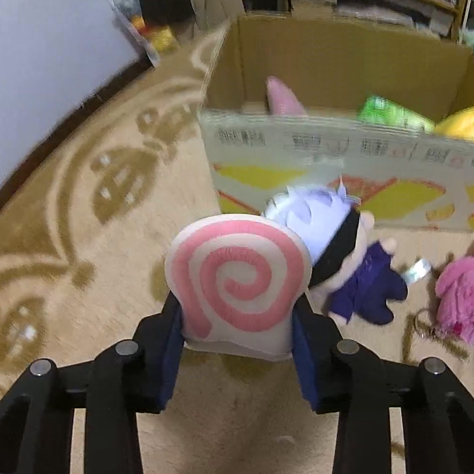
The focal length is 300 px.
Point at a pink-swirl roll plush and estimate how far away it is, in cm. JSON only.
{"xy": [236, 271], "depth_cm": 11.1}
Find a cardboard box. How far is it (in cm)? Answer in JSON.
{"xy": [413, 180], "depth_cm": 16.7}
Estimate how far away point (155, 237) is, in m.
0.237
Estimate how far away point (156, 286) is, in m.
0.211
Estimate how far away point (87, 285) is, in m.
0.212
